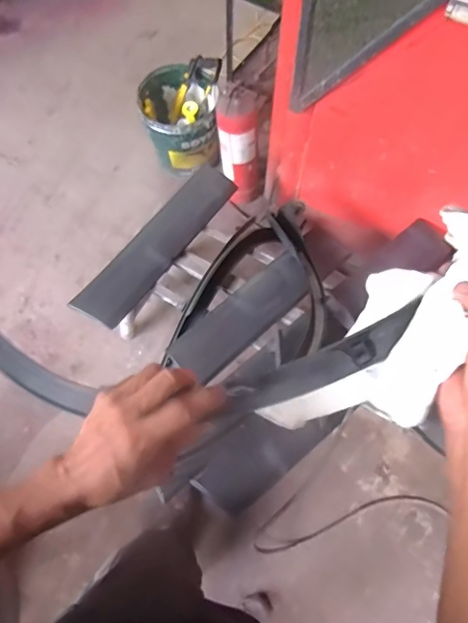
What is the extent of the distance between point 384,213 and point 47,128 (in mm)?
1439

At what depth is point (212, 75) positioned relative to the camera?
1.64 metres

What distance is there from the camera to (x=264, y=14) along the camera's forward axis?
81.85 inches

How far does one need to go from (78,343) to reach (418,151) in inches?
46.77

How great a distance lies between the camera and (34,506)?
0.38 m

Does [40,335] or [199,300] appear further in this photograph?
[40,335]

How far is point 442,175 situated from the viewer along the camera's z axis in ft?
3.84

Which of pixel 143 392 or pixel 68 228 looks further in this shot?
pixel 68 228

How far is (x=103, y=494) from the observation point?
385 mm

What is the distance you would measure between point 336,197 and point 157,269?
603 millimetres

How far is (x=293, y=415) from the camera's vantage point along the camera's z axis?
53.9 cm

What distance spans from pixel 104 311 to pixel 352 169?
804mm

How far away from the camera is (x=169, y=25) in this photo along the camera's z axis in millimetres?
2076

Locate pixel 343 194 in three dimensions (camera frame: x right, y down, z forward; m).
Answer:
(0.336, -0.361, 1.412)

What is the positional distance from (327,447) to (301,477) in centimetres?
9.2

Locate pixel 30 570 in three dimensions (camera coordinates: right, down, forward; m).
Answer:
(-0.560, 0.714, 1.269)

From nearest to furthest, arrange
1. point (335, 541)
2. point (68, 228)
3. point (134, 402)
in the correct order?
point (134, 402)
point (335, 541)
point (68, 228)

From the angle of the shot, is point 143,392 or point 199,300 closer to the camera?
point 143,392

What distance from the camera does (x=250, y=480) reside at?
1035 mm

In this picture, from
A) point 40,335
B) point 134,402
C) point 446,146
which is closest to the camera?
point 134,402

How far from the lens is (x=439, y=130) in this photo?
1110mm

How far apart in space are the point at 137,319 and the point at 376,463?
885mm

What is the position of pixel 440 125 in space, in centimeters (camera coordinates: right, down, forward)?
(49.4, -44.7, 110.1)
